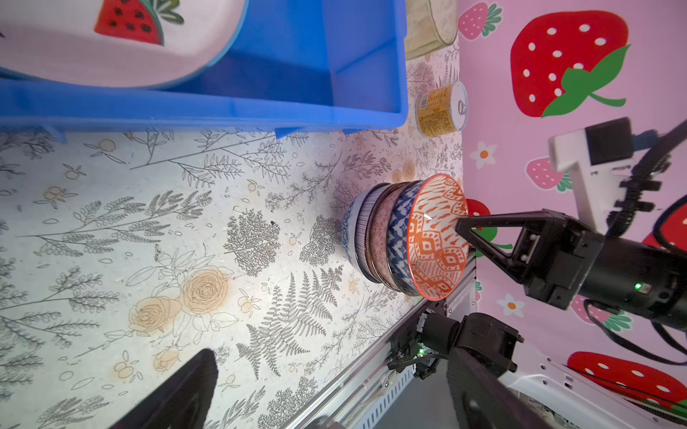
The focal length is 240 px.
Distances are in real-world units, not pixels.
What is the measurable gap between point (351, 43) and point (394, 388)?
505mm

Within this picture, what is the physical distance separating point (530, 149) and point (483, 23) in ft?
0.962

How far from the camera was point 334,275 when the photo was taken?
32.6 cm

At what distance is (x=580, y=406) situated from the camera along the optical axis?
0.319 metres

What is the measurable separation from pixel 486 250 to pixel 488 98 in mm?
488

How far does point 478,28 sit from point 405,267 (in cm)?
64.1

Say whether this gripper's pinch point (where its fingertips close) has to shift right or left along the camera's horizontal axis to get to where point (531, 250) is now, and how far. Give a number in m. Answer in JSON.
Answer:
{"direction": "right", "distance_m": 0.191}

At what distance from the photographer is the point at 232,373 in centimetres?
24.2

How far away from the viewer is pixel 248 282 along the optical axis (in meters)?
0.247

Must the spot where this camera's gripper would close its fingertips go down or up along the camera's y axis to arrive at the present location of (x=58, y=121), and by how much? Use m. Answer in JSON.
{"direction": "up", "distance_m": 0.089}

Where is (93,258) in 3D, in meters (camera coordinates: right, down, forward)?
(-0.171, 0.022, 0.171)

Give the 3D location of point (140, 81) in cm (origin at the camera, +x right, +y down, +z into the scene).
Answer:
(-11.6, -8.1, 14.5)

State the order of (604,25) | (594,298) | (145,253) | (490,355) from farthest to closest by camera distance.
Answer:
(604,25) > (490,355) > (594,298) > (145,253)

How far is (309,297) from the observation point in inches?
11.85

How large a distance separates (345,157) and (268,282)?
7.11 inches

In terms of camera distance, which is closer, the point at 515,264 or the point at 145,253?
the point at 145,253

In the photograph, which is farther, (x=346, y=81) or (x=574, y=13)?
(x=574, y=13)

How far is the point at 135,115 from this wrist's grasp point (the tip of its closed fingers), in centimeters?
13.0

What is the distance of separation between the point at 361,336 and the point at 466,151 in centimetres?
53.5

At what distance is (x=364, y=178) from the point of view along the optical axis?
1.164ft

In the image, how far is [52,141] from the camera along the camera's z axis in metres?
0.155

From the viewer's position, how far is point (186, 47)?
164 millimetres

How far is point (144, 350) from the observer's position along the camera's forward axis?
0.194 metres

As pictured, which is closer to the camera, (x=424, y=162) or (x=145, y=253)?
(x=145, y=253)

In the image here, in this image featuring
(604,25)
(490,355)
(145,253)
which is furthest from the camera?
(604,25)

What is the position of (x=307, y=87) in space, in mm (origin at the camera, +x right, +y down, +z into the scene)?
(-30, -145, 271)

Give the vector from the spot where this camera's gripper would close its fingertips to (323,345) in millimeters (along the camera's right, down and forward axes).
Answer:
(-13, 99, 227)
